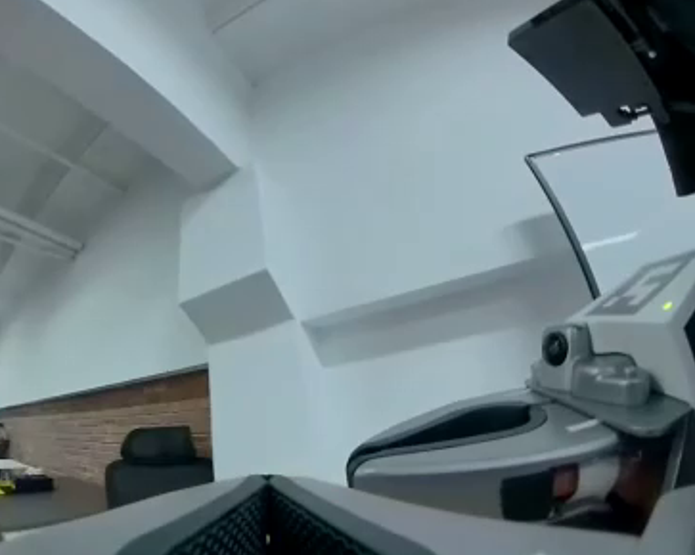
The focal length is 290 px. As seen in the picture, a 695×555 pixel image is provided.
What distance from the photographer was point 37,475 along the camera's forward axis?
0.827 meters

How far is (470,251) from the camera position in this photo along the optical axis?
950 mm

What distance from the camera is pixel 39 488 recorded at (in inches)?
30.41

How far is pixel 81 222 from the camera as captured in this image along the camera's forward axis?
6.940 ft

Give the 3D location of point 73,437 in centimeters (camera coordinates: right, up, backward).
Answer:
(-209.4, -119.5, -138.3)

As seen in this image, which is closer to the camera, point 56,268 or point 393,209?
point 393,209

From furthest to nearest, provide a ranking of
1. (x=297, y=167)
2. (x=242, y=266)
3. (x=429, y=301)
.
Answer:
1. (x=297, y=167)
2. (x=429, y=301)
3. (x=242, y=266)

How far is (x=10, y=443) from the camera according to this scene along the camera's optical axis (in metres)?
1.723

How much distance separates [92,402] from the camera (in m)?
1.439

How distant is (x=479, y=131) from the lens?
1.121 metres

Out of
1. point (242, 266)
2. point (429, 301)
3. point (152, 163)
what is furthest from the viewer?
point (152, 163)

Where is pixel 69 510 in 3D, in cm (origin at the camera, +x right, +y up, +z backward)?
(-125.0, -106.5, -66.9)

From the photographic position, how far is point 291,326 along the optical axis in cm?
98.9

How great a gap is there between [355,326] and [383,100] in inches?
40.80

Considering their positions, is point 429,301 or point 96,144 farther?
point 96,144

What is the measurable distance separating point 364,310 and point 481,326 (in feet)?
1.326

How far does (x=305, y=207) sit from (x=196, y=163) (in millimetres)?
485

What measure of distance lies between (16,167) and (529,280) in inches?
142.21

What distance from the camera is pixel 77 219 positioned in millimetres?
2065

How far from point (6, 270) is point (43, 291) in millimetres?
835

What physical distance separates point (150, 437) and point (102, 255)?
162.9 cm

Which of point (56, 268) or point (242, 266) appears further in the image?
point (56, 268)

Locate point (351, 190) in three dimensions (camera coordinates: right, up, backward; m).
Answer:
(0.022, 0.343, -1.178)
